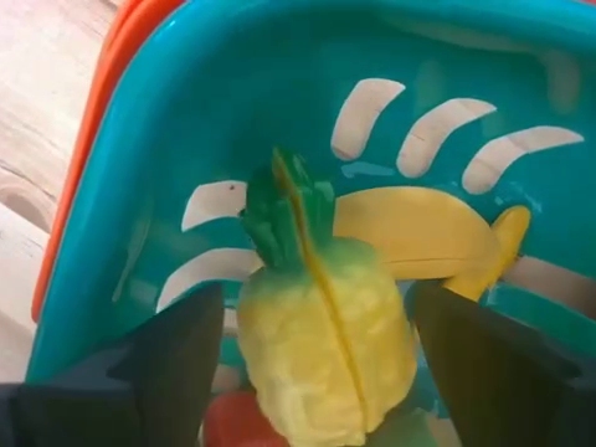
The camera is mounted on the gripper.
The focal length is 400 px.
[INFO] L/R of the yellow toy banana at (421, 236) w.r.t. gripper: right
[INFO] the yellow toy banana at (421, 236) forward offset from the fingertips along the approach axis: 2.4 cm
